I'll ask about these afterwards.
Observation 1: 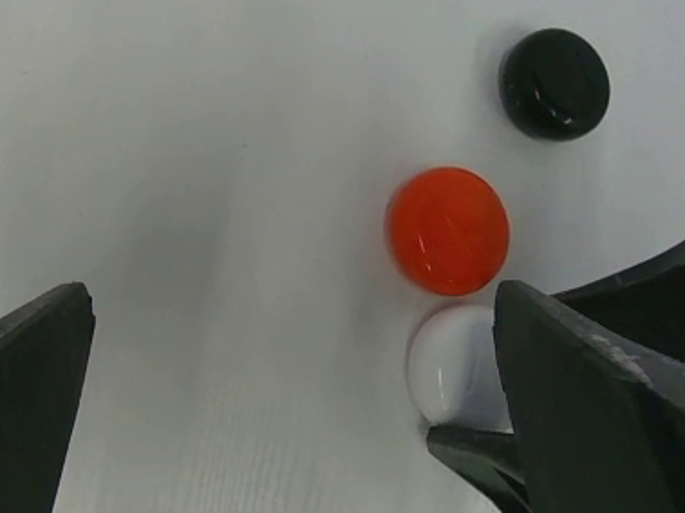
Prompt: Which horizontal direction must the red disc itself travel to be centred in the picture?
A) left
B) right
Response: A) left

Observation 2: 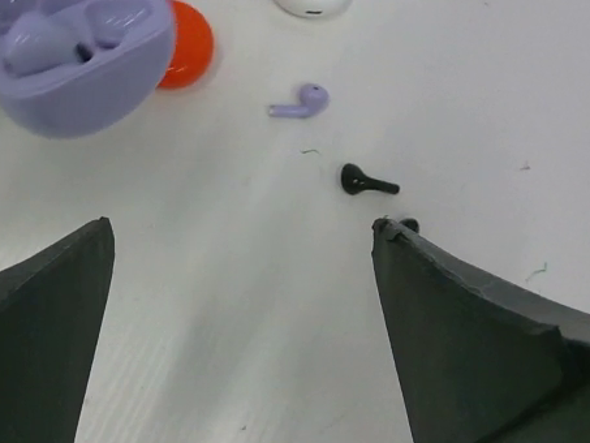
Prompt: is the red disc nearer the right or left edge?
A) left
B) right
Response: A) left

